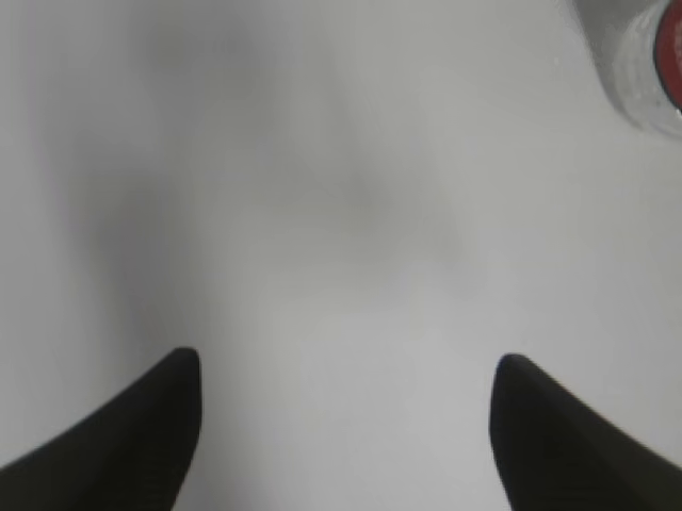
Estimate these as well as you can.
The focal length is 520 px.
I need to know if the point at (x=650, y=59) is closer than 9 cm to the camera.
Answer:
No.
What depth does the camera see the spot at (x=35, y=109) at? In centimetres, please. Round it. Digits only.
Answer:
23
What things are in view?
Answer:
two dark gripper fingers, a pale surface, a partly visible red and whitish object
Next: the spot at (x=410, y=444) or the spot at (x=171, y=450), which is closer to the camera?
Answer:
spot at (x=171, y=450)
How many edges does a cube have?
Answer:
twelve
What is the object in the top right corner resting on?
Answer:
It appears to be on a pale, smooth surface.
Where along the depth axis is the spot at (x=539, y=473), counting from the camera? In centimetres, please. Round it. Digits only.
Answer:
10
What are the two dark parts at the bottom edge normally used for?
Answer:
gripping and holding objects
